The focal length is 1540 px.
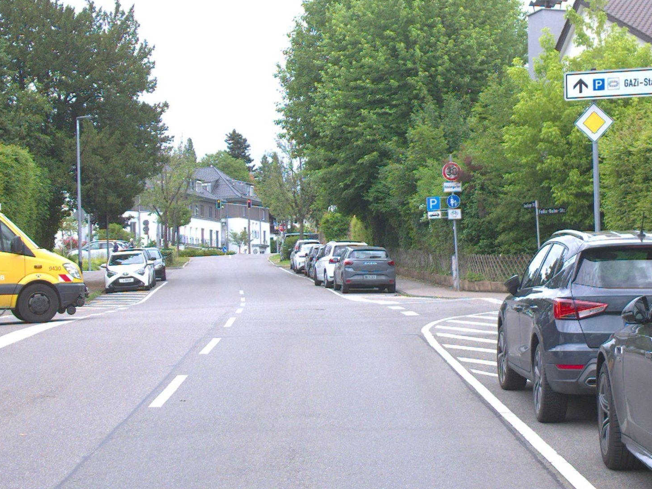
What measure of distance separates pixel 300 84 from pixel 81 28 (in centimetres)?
1339

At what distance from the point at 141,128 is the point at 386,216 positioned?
54.8ft

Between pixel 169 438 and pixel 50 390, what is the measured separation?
13.4 feet

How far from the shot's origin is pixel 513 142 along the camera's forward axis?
47.0 m

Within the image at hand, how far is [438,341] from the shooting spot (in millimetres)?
21373

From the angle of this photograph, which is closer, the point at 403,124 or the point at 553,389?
the point at 553,389

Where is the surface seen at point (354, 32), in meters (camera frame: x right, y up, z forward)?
(1.24, 9.06, 66.14)

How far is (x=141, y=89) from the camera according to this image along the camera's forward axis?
62.0m

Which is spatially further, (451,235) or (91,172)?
(91,172)

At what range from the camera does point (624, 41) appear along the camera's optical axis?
1792 inches

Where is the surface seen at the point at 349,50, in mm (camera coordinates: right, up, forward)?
(969, 8052, 64517)

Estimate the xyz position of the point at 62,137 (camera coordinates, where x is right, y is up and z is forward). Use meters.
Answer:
(-10.27, 4.14, 59.96)

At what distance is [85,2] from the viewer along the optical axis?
6229 cm

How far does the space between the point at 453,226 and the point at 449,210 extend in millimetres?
3547

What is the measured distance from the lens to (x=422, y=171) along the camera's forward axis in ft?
186

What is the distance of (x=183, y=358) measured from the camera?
1898 centimetres

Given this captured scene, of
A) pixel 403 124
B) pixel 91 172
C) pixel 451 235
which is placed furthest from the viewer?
pixel 403 124

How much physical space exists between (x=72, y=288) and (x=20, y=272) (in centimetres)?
109

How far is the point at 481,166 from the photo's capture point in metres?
48.7

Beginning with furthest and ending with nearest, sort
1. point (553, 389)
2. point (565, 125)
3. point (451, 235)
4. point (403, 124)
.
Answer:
point (403, 124), point (451, 235), point (565, 125), point (553, 389)

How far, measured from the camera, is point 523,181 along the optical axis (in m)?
47.7

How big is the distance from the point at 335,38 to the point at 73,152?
1420cm
